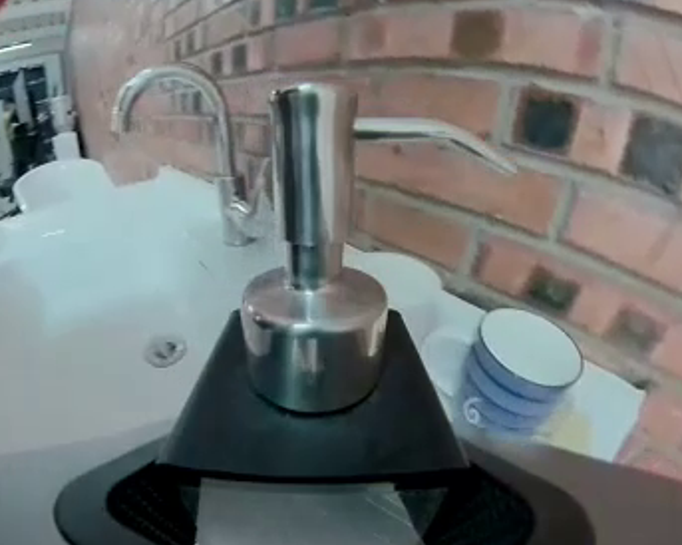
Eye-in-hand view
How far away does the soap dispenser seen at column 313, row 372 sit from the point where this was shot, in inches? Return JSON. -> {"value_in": 2.9}
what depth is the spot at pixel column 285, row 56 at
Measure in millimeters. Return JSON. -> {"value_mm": 332}
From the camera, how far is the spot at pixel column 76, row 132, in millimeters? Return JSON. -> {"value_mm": 2568}
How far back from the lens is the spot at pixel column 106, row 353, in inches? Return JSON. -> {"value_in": 15.1}
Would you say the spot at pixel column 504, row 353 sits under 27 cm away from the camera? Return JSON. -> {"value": true}
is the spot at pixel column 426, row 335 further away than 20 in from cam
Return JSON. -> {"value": false}
